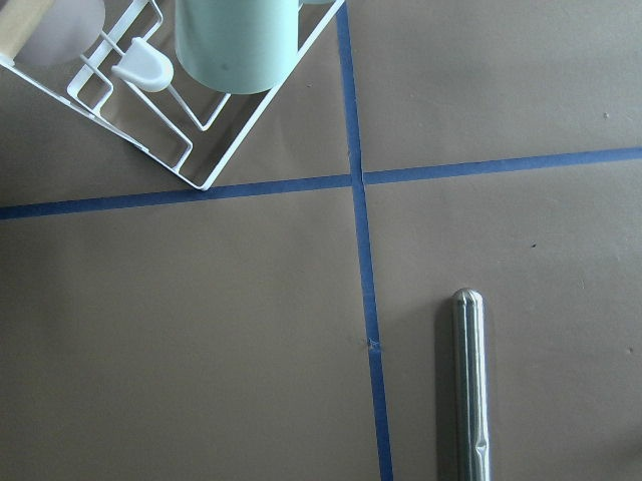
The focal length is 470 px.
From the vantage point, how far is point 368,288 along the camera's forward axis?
371 mm

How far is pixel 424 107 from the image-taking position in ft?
1.226

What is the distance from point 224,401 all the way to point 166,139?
0.212 m

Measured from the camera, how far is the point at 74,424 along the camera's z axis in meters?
0.364

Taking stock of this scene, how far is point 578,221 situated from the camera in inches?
14.74

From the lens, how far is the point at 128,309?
0.367 m

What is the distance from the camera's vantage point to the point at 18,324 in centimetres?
36.5

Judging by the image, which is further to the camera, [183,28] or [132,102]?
[132,102]

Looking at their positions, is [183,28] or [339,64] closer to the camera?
[183,28]

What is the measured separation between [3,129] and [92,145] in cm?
7.2

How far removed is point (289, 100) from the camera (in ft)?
1.221

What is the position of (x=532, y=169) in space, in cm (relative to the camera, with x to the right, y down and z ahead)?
(16.9, -5.9, 37.4)

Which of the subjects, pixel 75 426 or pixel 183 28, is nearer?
pixel 183 28

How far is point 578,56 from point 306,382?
34.1cm

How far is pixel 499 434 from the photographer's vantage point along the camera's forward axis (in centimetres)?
37.0

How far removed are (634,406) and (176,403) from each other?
0.366 m

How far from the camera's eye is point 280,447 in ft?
1.205

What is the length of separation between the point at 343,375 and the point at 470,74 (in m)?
0.261

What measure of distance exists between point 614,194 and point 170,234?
357mm

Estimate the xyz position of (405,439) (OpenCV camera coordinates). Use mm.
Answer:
(67, 155, 369)

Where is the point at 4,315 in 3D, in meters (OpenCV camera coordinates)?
(-0.249, 0.057, 0.365)
